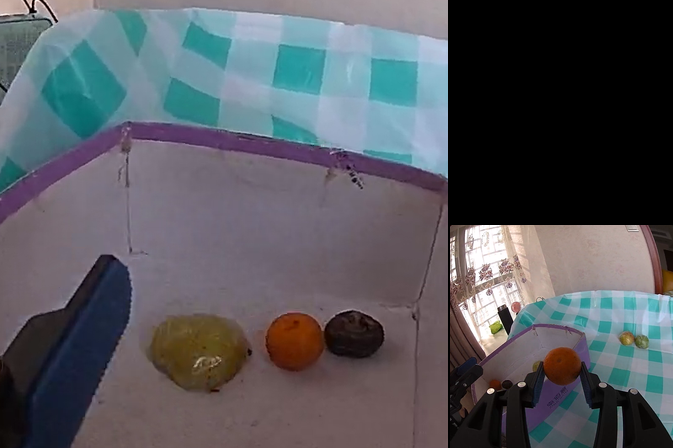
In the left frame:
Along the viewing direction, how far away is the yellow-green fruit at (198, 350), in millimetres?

319 mm

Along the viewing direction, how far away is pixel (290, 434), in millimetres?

293 mm

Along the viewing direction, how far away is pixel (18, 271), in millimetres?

302 mm

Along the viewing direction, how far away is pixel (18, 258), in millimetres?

301 mm

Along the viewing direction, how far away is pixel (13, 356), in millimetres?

89 mm

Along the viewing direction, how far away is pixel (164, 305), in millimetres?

390 mm

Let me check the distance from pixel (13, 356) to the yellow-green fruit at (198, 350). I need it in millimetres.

238 mm

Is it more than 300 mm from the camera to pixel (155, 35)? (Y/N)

Y

